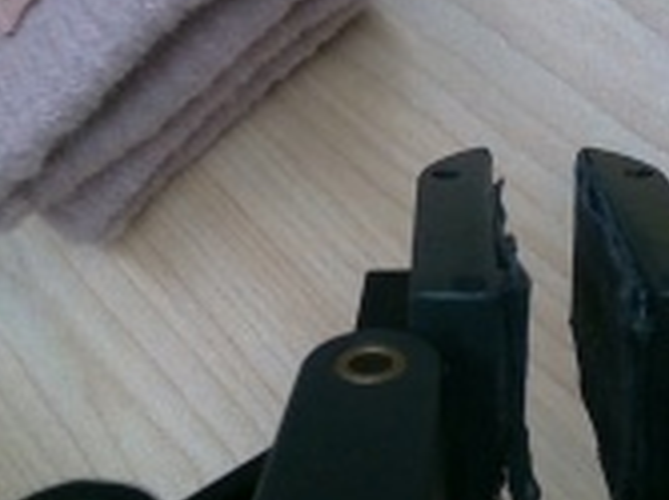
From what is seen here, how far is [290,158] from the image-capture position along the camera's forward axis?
16.4 centimetres

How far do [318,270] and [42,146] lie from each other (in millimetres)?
50

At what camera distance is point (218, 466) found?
0.156 meters

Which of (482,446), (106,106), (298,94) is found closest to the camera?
(482,446)

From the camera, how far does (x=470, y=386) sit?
0.247ft

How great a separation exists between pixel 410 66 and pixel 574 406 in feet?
0.225

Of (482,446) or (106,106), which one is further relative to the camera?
(106,106)

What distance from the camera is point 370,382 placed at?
0.069 metres

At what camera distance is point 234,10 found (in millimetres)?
142

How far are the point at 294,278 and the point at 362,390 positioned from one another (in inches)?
3.63

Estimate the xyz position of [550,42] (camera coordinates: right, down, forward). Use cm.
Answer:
(4.1, -3.9, 15.8)

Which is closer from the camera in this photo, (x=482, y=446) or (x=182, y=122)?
(x=482, y=446)

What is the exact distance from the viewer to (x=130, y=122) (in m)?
0.148

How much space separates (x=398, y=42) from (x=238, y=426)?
2.97 inches

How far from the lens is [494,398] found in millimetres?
75

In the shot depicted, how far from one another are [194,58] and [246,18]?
1.1cm

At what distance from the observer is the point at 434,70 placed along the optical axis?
0.162m

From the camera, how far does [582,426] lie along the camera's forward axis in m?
0.145

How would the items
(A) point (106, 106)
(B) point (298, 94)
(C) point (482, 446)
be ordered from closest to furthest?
(C) point (482, 446)
(A) point (106, 106)
(B) point (298, 94)

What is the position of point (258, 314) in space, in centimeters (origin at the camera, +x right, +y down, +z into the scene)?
(-1.3, 1.1, 16.0)

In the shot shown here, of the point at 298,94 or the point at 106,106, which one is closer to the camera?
the point at 106,106

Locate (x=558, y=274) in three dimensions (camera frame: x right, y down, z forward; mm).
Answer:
(39, 4, 150)

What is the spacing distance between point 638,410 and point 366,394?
25 millimetres
